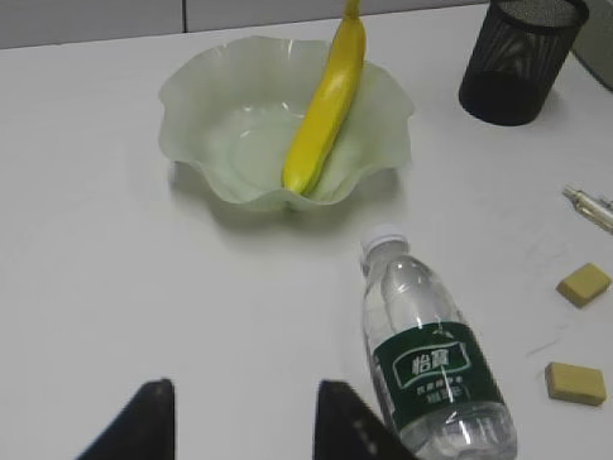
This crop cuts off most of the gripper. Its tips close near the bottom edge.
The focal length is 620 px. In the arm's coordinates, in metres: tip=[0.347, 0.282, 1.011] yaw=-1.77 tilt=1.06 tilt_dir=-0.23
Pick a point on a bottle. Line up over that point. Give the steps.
Bottle: at (432, 364)
Going straight down, the gripper lands: below the image
Gap right in the image ≈ 0.124 m
Gap up in the image ≈ 0.135 m
Image right, in the arm's axes = (cos(yaw), sin(yaw)) = (cos(-1.77), sin(-1.77)) = (-0.198, -0.980)
Image up, in the arm's axes = (-sin(yaw), cos(yaw)) = (0.980, -0.198)
Move = gap right × image right + gap up × image up = 0.124 × (-0.198, -0.980) + 0.135 × (0.980, -0.198) = (0.108, -0.148) m
Goal = tip + move = (0.347, 0.282) + (0.108, -0.148) = (0.455, 0.134) m
Distance to move = √(0.108² + (-0.148)²) = 0.183 m
Already lined up (within 0.02 m)? 0.183 ≥ 0.02, so no
